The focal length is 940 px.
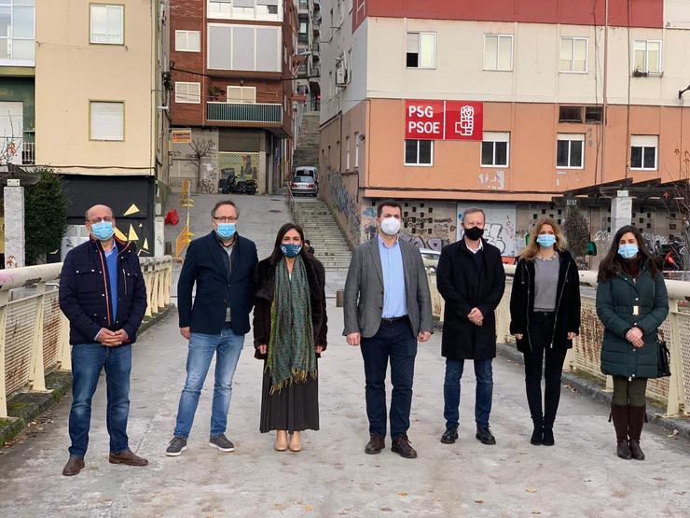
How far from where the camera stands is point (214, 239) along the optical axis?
23.6 ft

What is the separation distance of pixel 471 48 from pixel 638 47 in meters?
6.96

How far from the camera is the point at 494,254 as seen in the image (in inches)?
306

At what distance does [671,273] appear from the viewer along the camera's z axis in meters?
21.6

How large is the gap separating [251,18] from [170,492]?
5181cm

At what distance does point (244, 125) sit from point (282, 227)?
49384 mm

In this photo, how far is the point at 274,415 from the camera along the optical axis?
7203 millimetres

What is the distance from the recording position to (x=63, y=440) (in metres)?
7.56

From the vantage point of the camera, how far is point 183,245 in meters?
40.5

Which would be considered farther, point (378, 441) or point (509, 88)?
point (509, 88)

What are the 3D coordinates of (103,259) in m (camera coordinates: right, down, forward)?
(-1.67, 0.00, 6.49)

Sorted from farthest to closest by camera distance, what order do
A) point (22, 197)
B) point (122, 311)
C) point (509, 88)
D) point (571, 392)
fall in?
point (509, 88) > point (22, 197) > point (571, 392) > point (122, 311)

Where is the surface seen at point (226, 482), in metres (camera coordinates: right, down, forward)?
(-0.79, 1.49, 6.28)

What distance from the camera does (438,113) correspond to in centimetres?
3806

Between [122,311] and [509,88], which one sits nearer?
[122,311]

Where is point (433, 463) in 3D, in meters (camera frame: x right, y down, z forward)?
(0.65, 1.50, 6.90)

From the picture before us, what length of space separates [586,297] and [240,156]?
154 feet

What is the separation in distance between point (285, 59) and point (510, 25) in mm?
22940

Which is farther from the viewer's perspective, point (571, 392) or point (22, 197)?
point (22, 197)

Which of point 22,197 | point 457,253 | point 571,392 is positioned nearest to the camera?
point 457,253

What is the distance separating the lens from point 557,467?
6.80m

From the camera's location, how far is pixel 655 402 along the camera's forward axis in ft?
29.5

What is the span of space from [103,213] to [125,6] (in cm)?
3283
